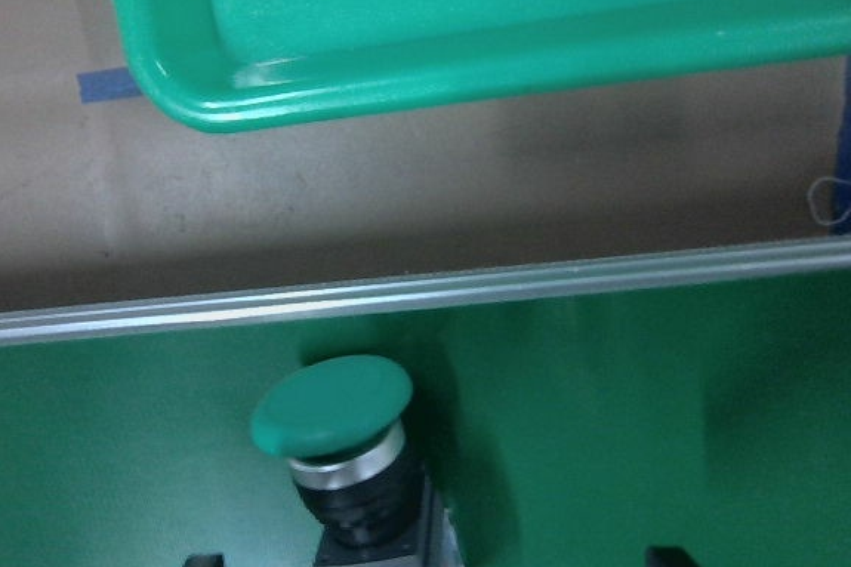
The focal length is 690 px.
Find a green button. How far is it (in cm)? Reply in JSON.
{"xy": [333, 403], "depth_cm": 16.4}
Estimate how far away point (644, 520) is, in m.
0.18
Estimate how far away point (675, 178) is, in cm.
21.7
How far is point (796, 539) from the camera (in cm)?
17.3
